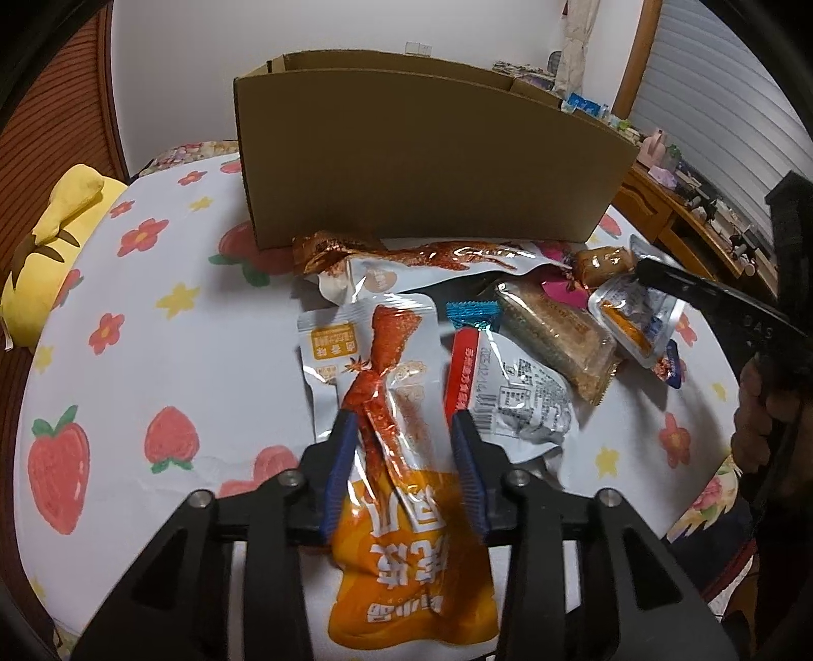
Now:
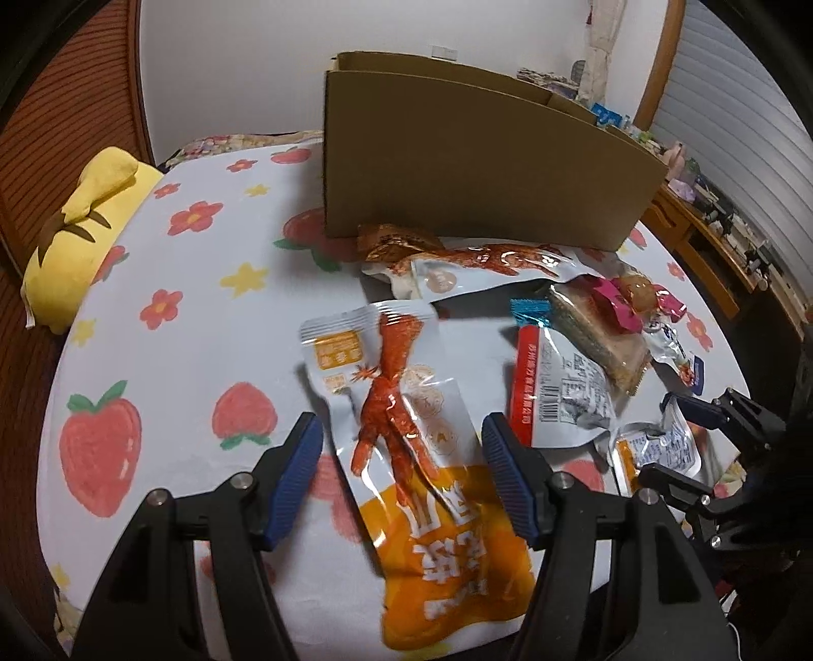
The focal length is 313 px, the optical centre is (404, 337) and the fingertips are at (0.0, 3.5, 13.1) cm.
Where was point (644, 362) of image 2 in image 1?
[610, 365]
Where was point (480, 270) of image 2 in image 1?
[426, 268]
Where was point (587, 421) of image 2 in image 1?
[535, 434]
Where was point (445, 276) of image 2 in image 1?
[385, 275]
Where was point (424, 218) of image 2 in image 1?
[367, 220]
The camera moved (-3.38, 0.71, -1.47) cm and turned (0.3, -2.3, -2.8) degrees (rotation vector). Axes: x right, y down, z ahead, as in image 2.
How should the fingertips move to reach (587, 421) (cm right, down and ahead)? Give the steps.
Same point in image 1: (535, 434)
Lens distortion: too large to triangulate
Depth by eye ≈ 14.2 cm
Right of the camera ≈ 9.8 cm
Down from the camera ≈ 4.5 cm
From the fingertips = (right, down, depth) − fingertips = (9.8, 4.5, 14.2) − (0.0, 3.5, 13.1) = (9.8, 1.0, 1.1) cm
Between the fingers? no
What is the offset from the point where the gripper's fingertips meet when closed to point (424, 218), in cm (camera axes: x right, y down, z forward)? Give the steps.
Same point in image 1: (367, 220)
Lens distortion: too large to triangulate
Depth by eye ≈ 21.5 cm
Right of the camera ≈ 1.5 cm
Down from the camera ≈ -8.6 cm
From the fingertips = (right, down, depth) − fingertips = (1.5, -8.6, 21.5) − (0.0, 3.5, 13.1) = (1.5, -12.1, 8.4) cm
Between the fingers? no
